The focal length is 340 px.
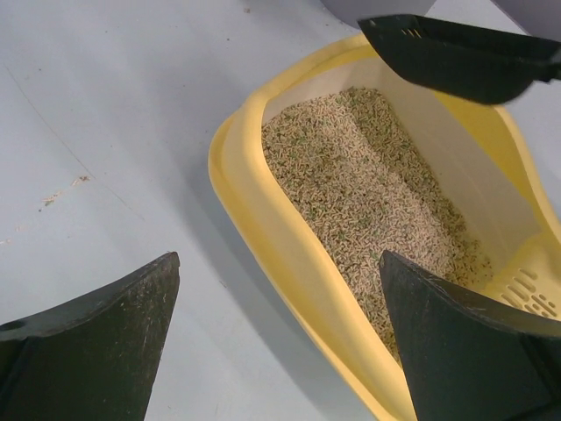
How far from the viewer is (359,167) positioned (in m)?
0.418

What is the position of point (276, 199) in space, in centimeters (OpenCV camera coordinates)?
(-0.5, -1.0, 25.7)

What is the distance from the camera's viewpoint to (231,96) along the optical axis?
43.7 cm

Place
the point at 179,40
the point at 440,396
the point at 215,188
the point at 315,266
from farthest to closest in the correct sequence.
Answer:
1. the point at 179,40
2. the point at 215,188
3. the point at 315,266
4. the point at 440,396

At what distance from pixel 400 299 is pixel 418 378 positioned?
2.6 centimetres

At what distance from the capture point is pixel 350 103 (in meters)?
0.429

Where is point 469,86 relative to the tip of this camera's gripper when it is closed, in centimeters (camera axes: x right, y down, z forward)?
(10.5, -8.8, 3.9)

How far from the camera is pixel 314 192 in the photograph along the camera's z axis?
0.382 m

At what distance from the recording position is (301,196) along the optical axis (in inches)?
15.01

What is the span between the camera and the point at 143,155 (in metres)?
0.399

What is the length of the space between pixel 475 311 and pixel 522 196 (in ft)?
1.085

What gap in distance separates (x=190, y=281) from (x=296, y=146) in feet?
0.620

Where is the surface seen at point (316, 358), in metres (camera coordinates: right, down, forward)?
(0.035, 0.154, 0.363)

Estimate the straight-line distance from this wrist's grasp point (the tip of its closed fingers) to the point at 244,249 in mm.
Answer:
239

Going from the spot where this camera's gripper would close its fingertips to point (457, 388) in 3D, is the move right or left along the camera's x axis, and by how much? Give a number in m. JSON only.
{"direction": "right", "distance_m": 0.045}

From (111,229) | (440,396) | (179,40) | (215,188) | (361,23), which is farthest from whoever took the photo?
(179,40)

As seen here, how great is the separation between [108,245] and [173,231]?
6.9 centimetres

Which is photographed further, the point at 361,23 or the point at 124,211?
the point at 124,211

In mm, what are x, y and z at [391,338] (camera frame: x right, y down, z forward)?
(118, 135, 371)

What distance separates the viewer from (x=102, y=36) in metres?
0.435

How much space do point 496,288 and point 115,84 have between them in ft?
1.588

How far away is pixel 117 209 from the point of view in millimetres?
377

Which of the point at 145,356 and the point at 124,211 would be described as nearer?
the point at 145,356

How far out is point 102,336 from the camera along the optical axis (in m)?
0.086

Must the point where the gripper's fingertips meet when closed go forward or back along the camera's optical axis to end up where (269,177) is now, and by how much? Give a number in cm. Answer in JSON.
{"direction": "forward", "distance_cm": 11.1}

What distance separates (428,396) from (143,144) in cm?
39.1

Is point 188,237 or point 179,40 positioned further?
point 179,40
